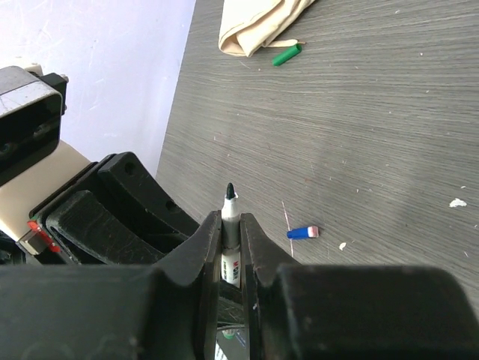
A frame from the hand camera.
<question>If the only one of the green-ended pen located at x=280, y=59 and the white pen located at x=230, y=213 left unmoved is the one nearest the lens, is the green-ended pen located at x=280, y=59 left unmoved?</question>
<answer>No.</answer>
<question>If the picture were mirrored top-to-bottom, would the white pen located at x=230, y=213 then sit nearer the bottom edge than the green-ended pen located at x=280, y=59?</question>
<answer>No.</answer>
